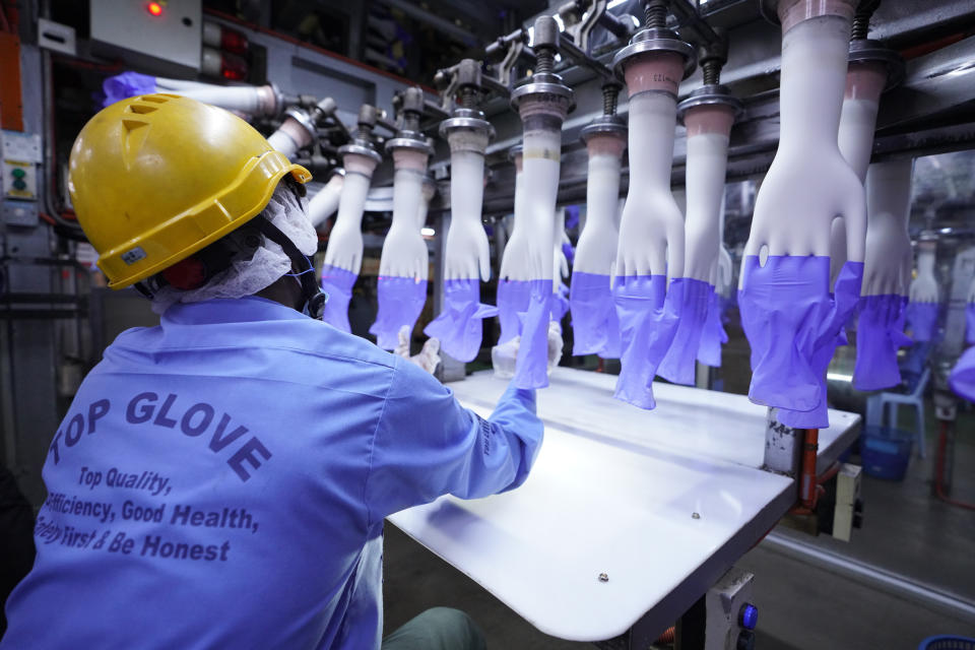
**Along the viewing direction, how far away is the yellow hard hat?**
approx. 67.0 cm

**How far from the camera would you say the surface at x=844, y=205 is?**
approx. 66.8 cm

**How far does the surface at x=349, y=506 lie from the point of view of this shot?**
approx. 63.8 cm

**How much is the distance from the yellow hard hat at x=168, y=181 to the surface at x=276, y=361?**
approx. 25.3 cm

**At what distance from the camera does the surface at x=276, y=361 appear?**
approx. 66.2 cm

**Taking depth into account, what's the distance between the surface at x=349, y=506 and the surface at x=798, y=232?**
approx. 62.3 cm

